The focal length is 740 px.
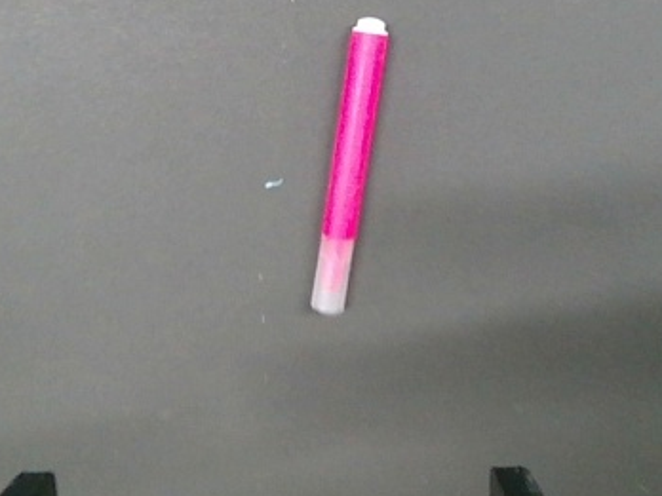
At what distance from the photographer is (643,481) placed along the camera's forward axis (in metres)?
0.38

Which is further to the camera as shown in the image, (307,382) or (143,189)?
(307,382)

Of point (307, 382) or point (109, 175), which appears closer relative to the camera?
point (109, 175)

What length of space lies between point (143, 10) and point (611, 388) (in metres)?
0.29

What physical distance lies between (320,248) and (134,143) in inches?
3.85

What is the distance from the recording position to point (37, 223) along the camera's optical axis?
0.34 m

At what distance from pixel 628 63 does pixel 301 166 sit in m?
0.16

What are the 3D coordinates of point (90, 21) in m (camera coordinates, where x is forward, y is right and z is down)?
(0.322, -0.106, -0.100)

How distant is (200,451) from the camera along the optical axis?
1.210 feet

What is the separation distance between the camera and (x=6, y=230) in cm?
34.1

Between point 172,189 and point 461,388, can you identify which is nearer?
point 172,189

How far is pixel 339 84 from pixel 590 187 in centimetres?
12.7

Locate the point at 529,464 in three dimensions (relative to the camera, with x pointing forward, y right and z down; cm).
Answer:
(37.7, 10.1, 11.0)

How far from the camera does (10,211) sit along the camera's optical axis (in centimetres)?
33.9

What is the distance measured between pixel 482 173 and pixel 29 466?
0.27 metres

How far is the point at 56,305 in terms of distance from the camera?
0.35 metres

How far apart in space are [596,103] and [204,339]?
21.4 cm

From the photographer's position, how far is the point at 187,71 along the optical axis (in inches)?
12.91

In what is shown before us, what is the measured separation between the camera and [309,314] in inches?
13.99

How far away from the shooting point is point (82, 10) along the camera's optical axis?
320 mm

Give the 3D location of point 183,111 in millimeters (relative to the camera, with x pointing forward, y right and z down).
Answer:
(332, -67, -62)
